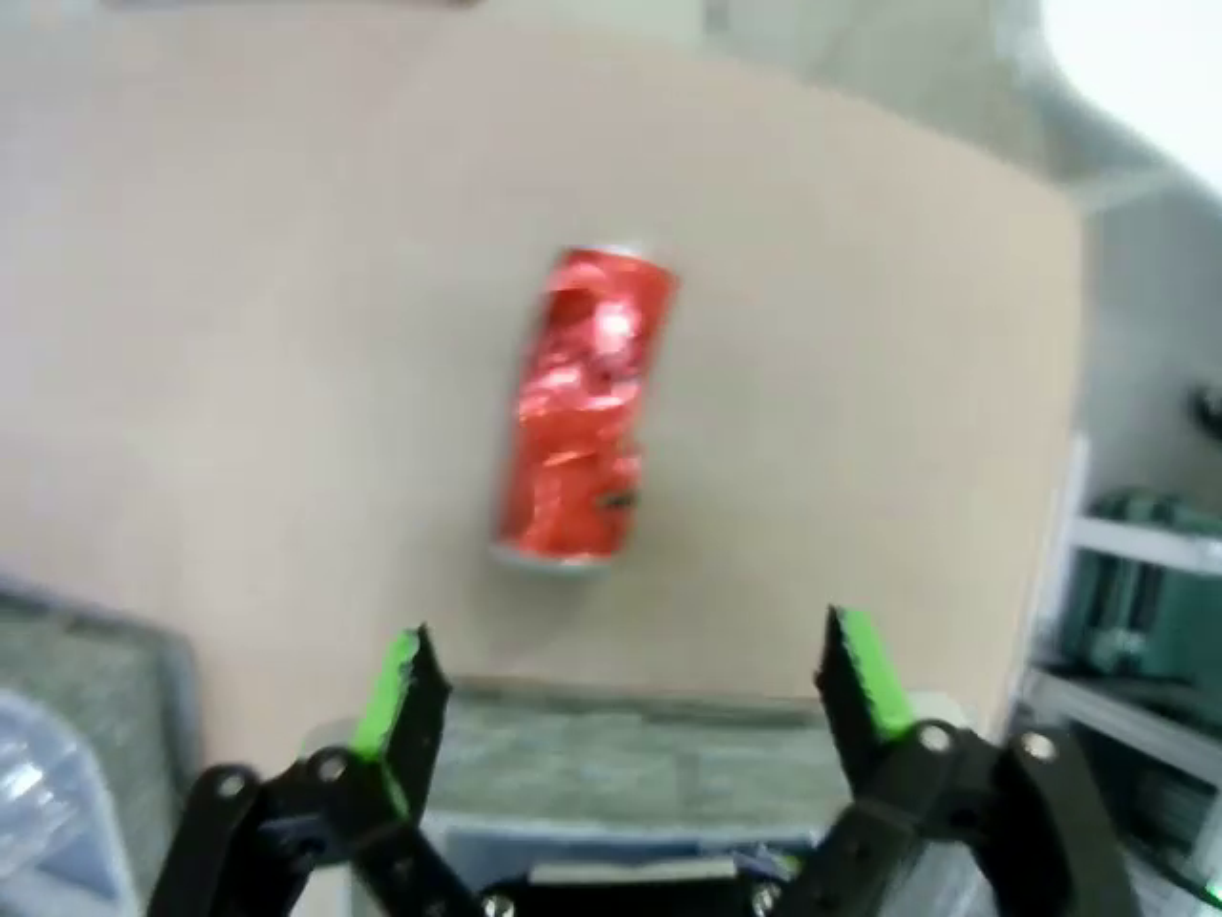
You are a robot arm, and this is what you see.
- pixel of the red can: 583,405
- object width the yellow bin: not in this picture
